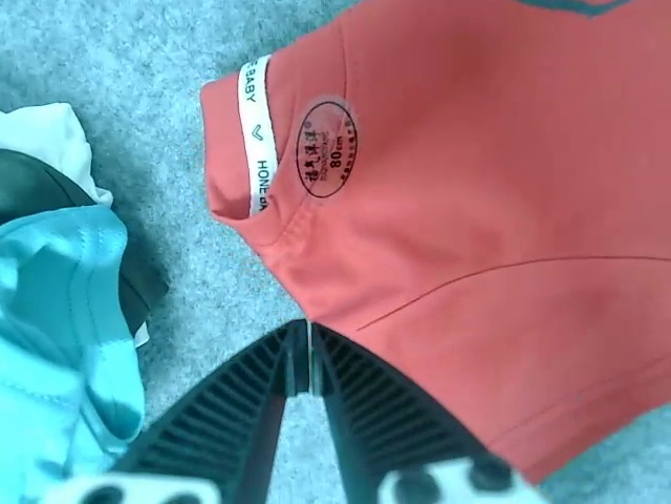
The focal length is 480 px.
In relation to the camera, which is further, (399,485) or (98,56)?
(98,56)

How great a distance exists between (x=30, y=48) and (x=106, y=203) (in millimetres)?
64

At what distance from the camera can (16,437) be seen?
0.470 ft

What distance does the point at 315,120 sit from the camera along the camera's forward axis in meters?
0.171

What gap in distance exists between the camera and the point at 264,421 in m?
0.097

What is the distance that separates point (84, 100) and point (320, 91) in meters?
0.094

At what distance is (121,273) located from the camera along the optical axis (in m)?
0.179

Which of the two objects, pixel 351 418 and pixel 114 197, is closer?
pixel 351 418

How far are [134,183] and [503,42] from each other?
14.9cm

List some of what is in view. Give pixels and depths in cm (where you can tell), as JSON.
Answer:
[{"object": "red shirt", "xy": [473, 210]}, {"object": "teal shirt", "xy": [62, 314], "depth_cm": 15.4}]

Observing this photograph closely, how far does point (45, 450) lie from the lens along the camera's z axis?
0.491 ft

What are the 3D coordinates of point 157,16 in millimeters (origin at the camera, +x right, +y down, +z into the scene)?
(-62, -86, 178)

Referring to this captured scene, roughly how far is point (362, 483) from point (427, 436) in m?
0.015

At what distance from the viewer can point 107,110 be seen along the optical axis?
0.188 metres

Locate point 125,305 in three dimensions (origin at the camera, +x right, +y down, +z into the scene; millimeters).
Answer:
(-75, 22, 179)

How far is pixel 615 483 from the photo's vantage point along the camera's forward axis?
0.699 ft

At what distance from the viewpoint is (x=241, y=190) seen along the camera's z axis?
0.572ft
